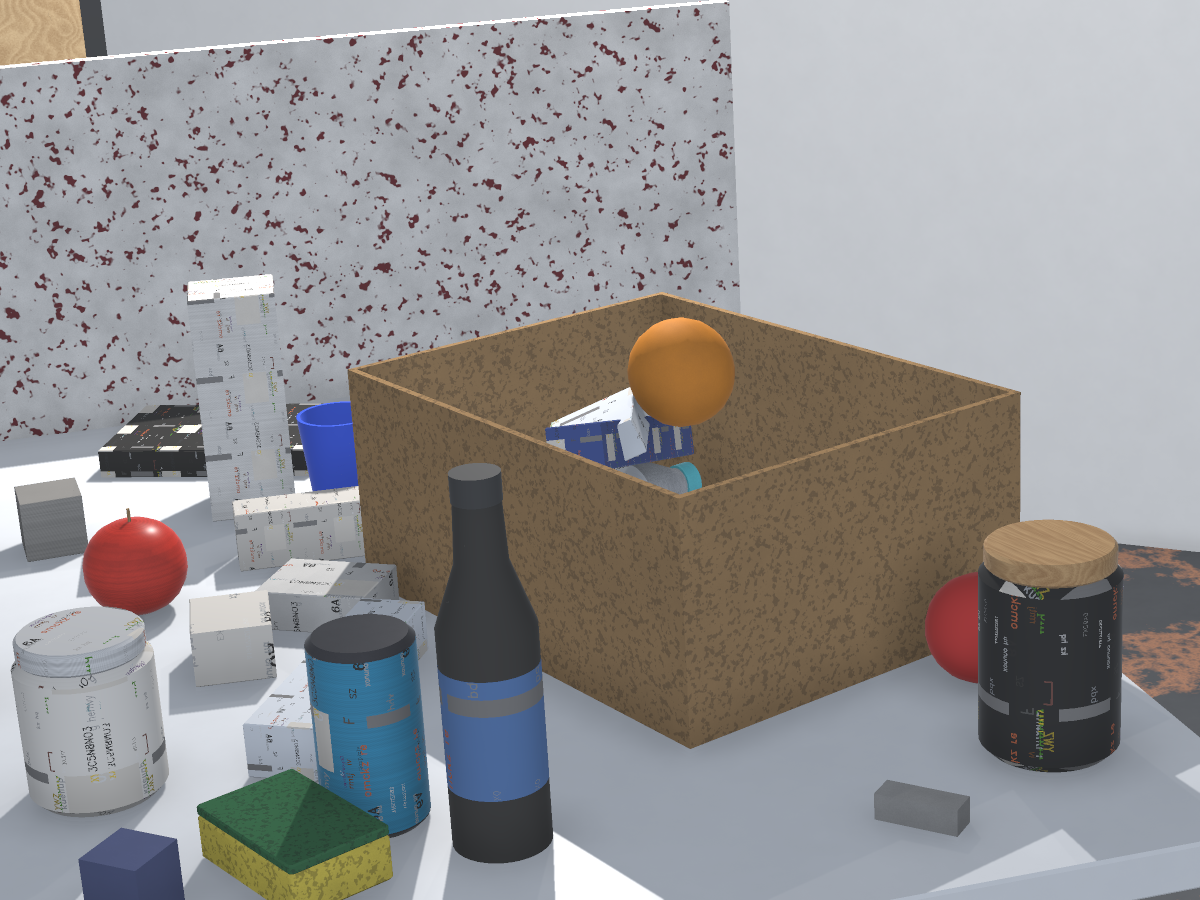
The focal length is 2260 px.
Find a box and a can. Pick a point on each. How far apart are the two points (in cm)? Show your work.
Box: pixel (240, 390), depth ≈ 186.1 cm
Can: pixel (370, 717), depth ≈ 131.8 cm
Gap across the image ≈ 26.2 cm
Depth gap = 186.1 - 131.8 = 54.3 cm
Straight-line distance = √(gap across the image² + depth gap²) = √(26.2² + 54.3²) = 60.3 cm
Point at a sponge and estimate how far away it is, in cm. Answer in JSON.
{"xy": [295, 840], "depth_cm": 128.0}
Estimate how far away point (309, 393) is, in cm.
220.1
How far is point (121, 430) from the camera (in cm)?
206.5
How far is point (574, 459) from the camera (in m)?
1.470
